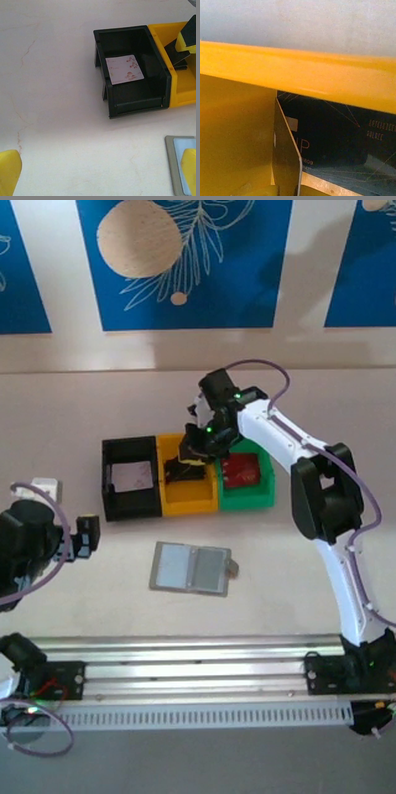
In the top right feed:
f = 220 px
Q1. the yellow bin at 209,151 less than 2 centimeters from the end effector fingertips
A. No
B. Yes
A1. A

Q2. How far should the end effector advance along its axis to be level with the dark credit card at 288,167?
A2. 1.1 centimeters

